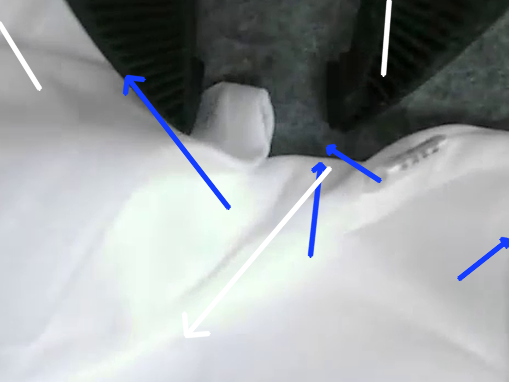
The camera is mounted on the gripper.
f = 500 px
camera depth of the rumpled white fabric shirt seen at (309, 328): 12.1 cm
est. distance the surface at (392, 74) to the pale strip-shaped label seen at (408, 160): 2.6 cm
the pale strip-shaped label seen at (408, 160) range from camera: 12.1 cm
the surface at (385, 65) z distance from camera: 10.1 cm
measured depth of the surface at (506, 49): 12.4 cm
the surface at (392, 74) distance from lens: 10.3 cm
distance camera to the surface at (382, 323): 12.0 cm
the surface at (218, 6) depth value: 13.0 cm
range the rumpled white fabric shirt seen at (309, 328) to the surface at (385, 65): 6.4 cm
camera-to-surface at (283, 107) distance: 12.6 cm
